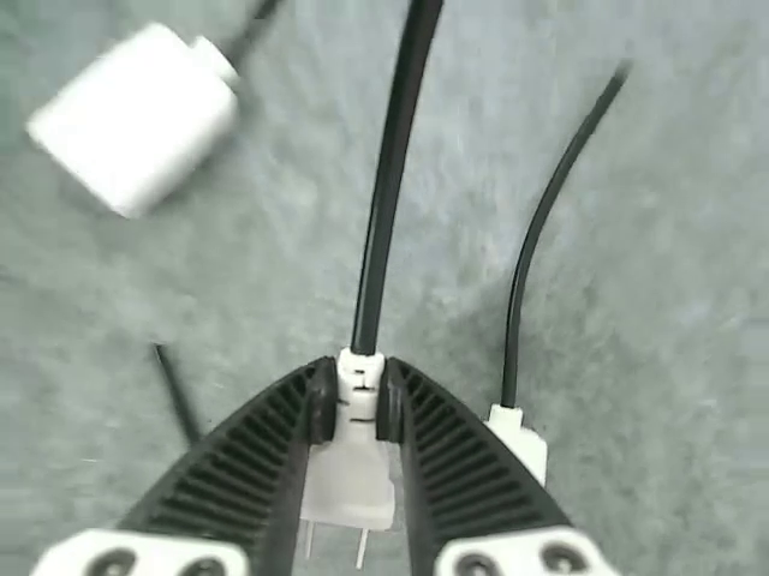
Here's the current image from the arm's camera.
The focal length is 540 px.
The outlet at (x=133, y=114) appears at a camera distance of 17.1 centimeters.
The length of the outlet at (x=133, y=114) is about 6.3 centimeters.
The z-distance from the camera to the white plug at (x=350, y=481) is 12.6 centimeters.
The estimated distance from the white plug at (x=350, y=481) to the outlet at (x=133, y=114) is 12.9 centimeters.
